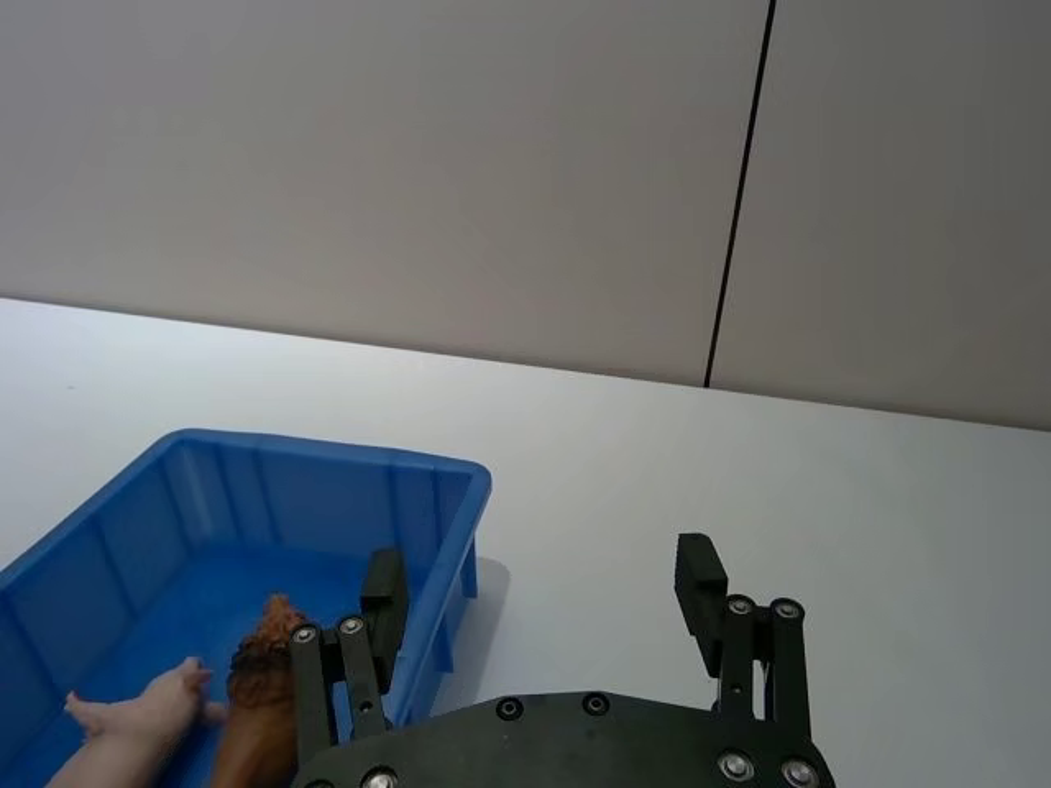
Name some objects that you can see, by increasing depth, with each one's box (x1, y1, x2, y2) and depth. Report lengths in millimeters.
- brown lion figurine: [209, 594, 307, 788]; 212 mm
- pink pig figurine: [48, 657, 225, 788]; 240 mm
- blue plastic bin: [0, 430, 491, 788]; 346 mm

